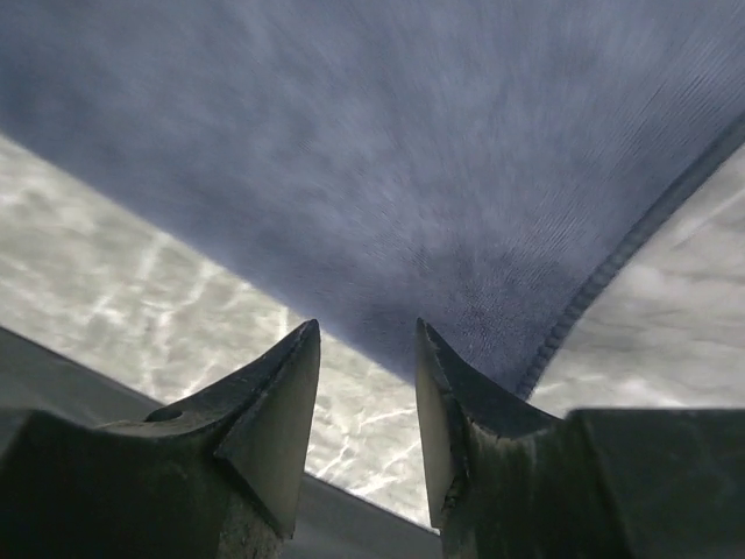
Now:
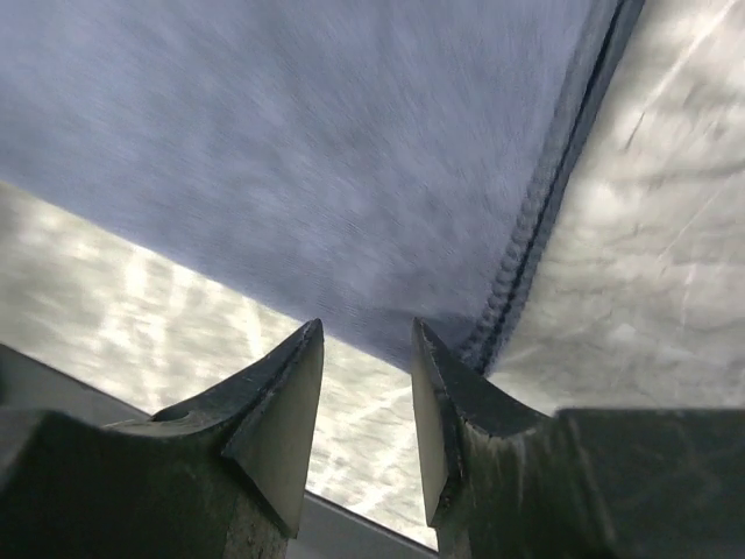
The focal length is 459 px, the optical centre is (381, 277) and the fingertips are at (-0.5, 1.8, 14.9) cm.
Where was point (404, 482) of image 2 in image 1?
[410, 474]
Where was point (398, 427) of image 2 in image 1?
[416, 430]
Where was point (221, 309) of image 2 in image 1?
[246, 307]
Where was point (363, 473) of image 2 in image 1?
[371, 464]
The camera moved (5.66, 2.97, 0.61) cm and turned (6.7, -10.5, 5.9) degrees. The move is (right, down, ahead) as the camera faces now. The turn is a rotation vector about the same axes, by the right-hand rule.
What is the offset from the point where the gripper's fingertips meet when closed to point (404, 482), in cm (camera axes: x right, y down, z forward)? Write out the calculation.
Match in image 1: (410, 474)
Lens distortion: small
Without the rotation = (410, 474) rotated by (-6.7, 10.5, -5.9) degrees = (526, 540)
Parallax in x = 526 - 404 = 122 px
Pixels from centre = 526 - 381 = 145 px
Depth = (focal length * move right - pixels from centre * move ahead) / parallax = (459 * 5.66 - 145 * 0.61) / 122 = (2597.94 - 88.45) / 122 = 2509.49 / 122 = 20.6 cm
Right of the camera = (x - centre x) * depth / focal length = (404 - 381) * 20.6 / 459 = 1.0 cm
Down from the camera = (y - centre y) * depth / focal length = (482 - 277) * 20.6 / 459 = 9.2 cm
Offset = (right, down, depth) - fingertips = (1.0, 9.2, 20.6) - (-0.5, 1.8, 14.9) = (1.5, 7.4, 5.7) cm
Between the fingers? no
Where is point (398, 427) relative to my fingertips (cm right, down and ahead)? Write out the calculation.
Match in image 1: (416, 430)
Lens distortion: small
Without the rotation = (416, 430) rotated by (-6.7, 10.5, -5.9) degrees = (527, 490)
Parallax in x = 527 - 398 = 129 px
Pixels from centre = 527 - 381 = 146 px
Depth = (focal length * move right - pixels from centre * move ahead) / parallax = (459 * 5.66 - 146 * 0.61) / 129 = (2597.94 - 89.06) / 129 = 2508.88 / 129 = 19.4 cm
Right of the camera = (x - centre x) * depth / focal length = (398 - 381) * 19.4 / 459 = 0.7 cm
Down from the camera = (y - centre y) * depth / focal length = (427 - 277) * 19.4 / 459 = 6.3 cm
Offset = (right, down, depth) - fingertips = (0.7, 6.3, 19.4) - (-0.5, 1.8, 14.9) = (1.2, 4.5, 4.5) cm
Between the fingers? no
